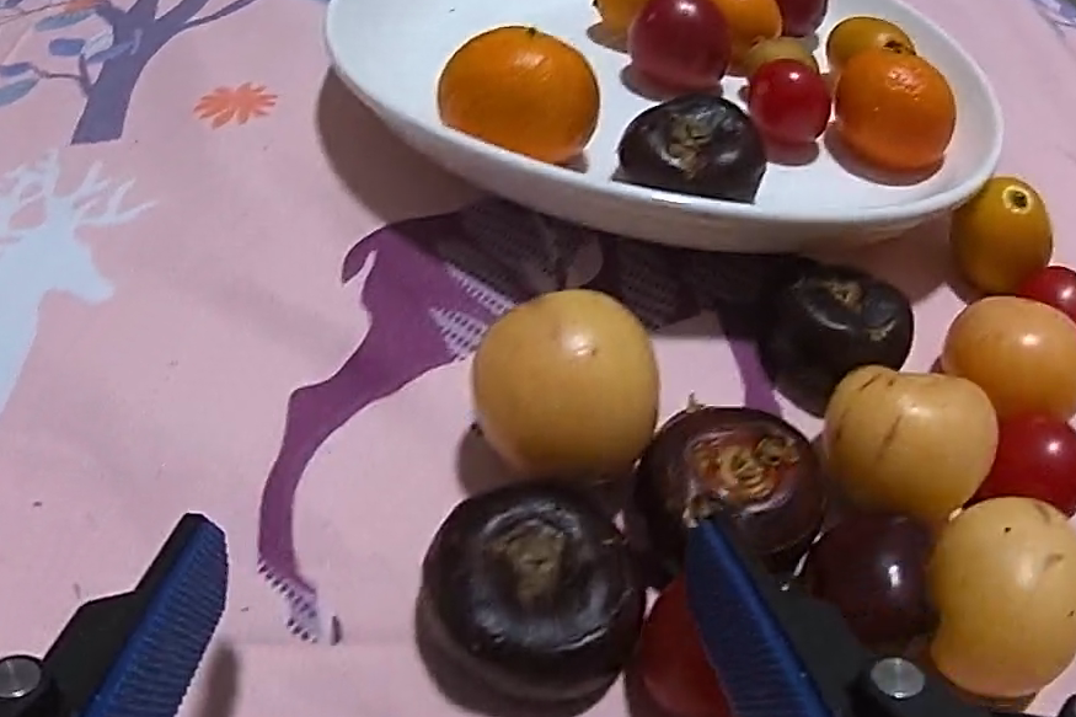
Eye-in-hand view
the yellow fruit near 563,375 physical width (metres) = 0.037
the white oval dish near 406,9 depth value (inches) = 11.6
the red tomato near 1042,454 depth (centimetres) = 13.4
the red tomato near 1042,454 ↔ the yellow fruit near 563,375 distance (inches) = 4.6
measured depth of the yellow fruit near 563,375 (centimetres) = 14.2
